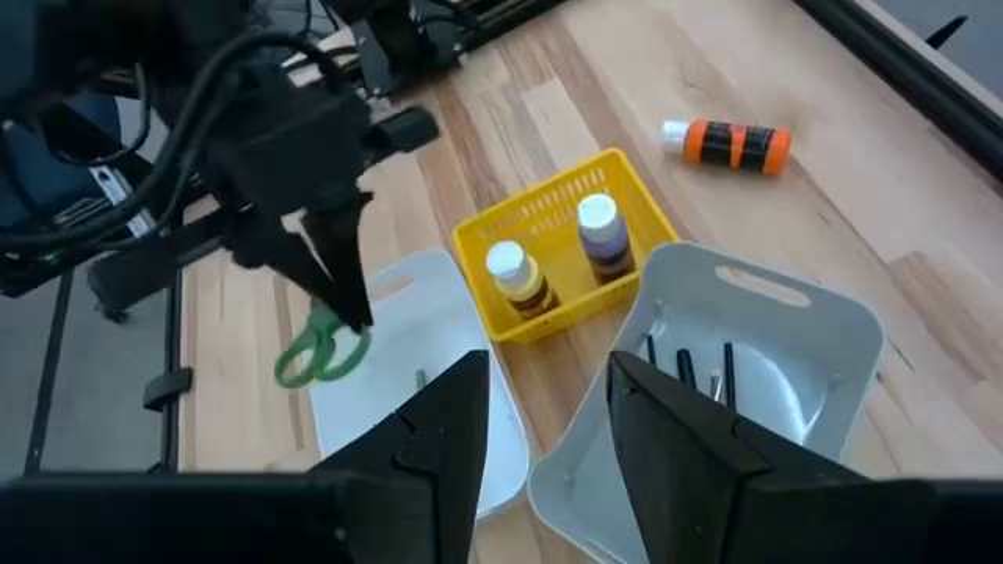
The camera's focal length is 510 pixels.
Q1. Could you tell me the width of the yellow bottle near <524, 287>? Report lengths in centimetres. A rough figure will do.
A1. 3 cm

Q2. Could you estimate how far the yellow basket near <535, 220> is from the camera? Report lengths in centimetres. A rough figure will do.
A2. 44 cm

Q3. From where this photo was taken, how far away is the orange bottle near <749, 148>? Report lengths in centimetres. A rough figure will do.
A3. 40 cm

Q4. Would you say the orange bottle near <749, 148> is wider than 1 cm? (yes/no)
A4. yes

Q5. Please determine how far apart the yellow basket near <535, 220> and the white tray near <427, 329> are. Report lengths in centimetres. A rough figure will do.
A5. 14 cm

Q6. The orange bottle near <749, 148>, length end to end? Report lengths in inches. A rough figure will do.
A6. 4 in

